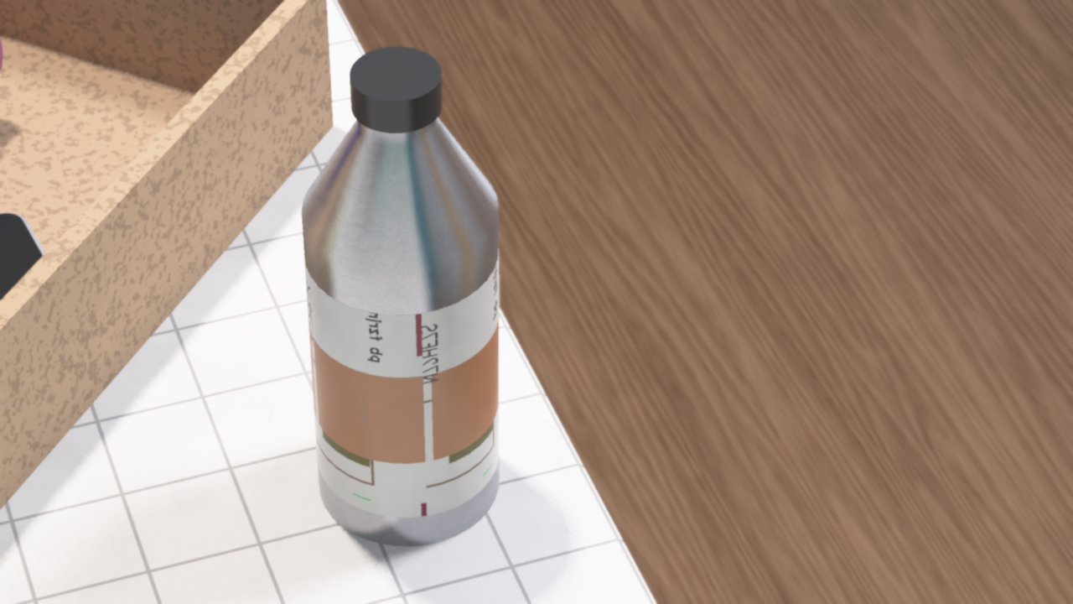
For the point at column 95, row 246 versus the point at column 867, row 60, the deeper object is the point at column 867, row 60.
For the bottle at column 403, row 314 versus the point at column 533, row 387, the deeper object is the point at column 533, row 387.
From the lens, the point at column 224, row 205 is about 1078 mm away.
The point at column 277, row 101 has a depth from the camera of 1096 mm.
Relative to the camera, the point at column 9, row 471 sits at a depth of 977 mm.
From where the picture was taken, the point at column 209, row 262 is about 1080 mm away.
